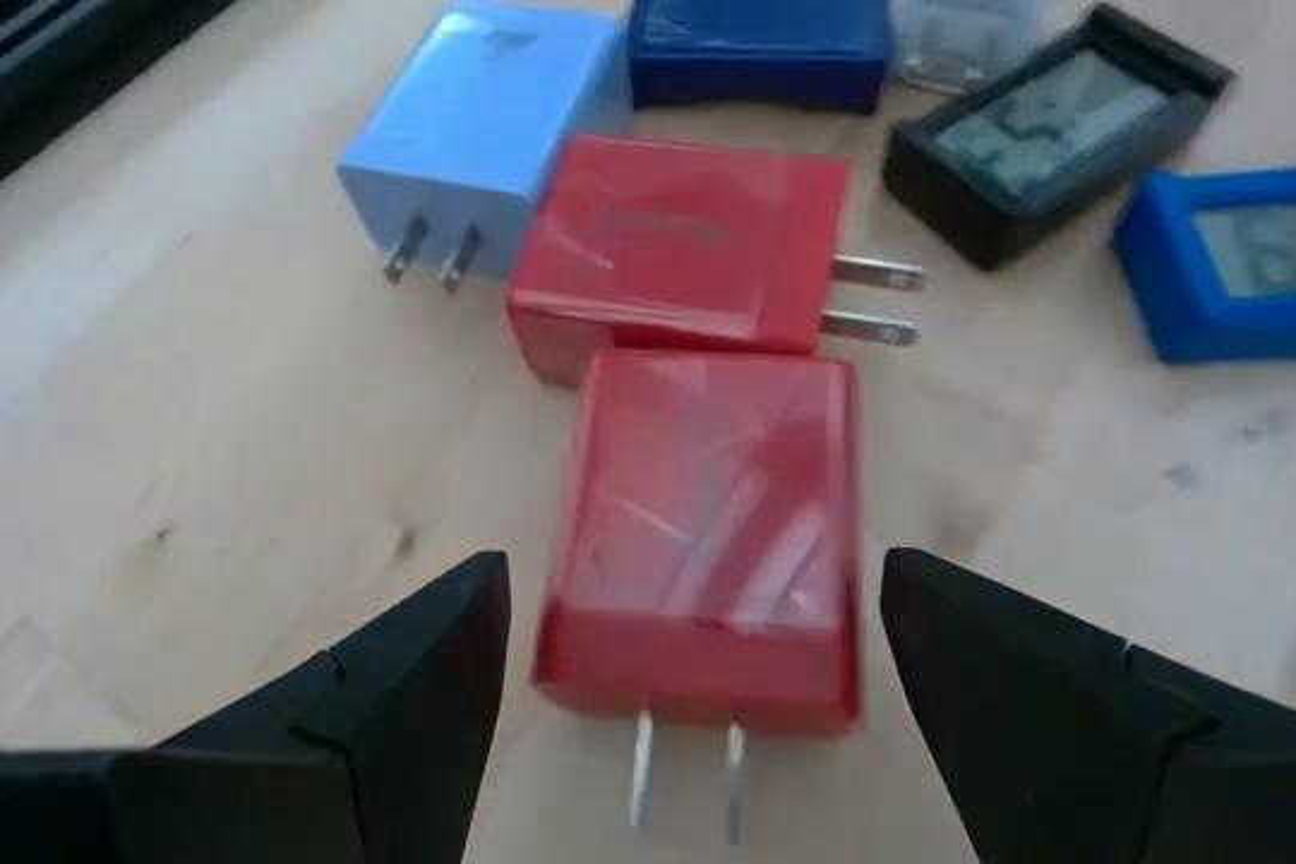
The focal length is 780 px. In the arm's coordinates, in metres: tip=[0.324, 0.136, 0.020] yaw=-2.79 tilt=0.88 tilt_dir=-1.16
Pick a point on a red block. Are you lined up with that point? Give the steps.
Red block: at (702, 598)
Spot straight below the gripper: (692, 577)
Error right in the picture ≈ 0.001 m
Error up in the picture ≈ -0.004 m
Picture right, in the arm's axes = (cos(yaw), sin(yaw)) = (cos(-2.79), sin(-2.79)) = (-0.939, -0.344)
Picture up, in the arm's axes = (-sin(yaw), cos(yaw)) = (0.344, -0.939)
Move = error right · picture right + error up · picture up = 0.001 · (-0.939, -0.344) + (-0.004) · (0.344, -0.939) = (-0.002, 0.003) m
Goal = tip + move = (0.324, 0.136) + (-0.002, 0.003) = (0.322, 0.139) m
Length of the move = √((-0.002)² + 0.003²) = 0.004 m
Lined up (within 0.02 m)? 0.004 < 0.02, so yes
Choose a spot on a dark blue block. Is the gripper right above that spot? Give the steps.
Dark blue block: at (793, 51)
Spot straight below the gripper: (692, 577)
Error right in the picture ≈ 0.029 m
Error up in the picture ≈ 0.127 m
Picture right, in the arm's axes = (cos(yaw), sin(yaw)) = (cos(-2.79), sin(-2.79)) = (-0.939, -0.344)
Picture up, in the arm's axes = (-sin(yaw), cos(yaw)) = (0.344, -0.939)
Move = error right · picture right + error up · picture up = 0.029 · (-0.939, -0.344) + 0.127 · (0.344, -0.939) = (0.016, -0.129) m
Goal = tip + move = (0.324, 0.136) + (0.016, -0.129) = (0.340, 0.007) m
Length of the move = √(0.016² + (-0.129)²) = 0.130 m
Lined up (within 0.02 m)? 0.130 ≥ 0.02, so no
